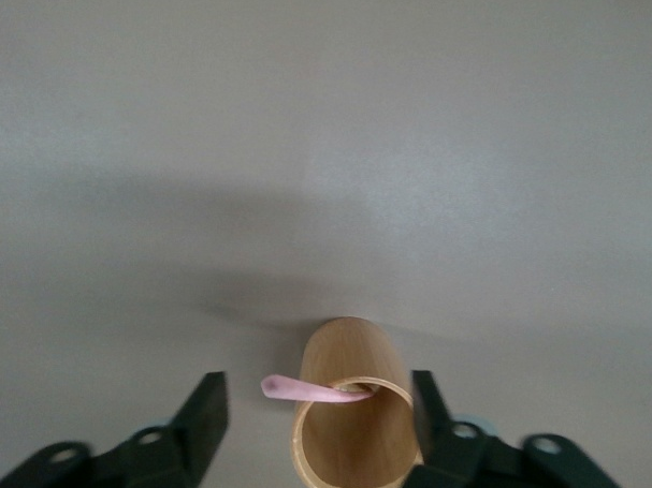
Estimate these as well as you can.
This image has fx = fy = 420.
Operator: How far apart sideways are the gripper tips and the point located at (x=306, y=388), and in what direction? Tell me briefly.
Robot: Roughly 1.0 centimeters left for the point located at (x=306, y=388).
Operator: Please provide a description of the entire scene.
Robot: A light brown, wooden-looking cup is at the bottom of the view against a plain grey surface, with a slender pink item lying across its rim. Two black gripper fingers extend from the lower corners, one on either side of the cup. Soft shadows fall across the surface, which is otherwise empty.
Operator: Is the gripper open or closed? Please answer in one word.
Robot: Open
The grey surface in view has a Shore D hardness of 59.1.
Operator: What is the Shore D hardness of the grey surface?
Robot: The grey surface has a Shore D hardness of 59.1.
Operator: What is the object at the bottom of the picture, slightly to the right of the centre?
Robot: It is a light brown cup that appears to be made of wood.
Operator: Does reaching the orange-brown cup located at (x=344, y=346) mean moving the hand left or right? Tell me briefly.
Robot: right
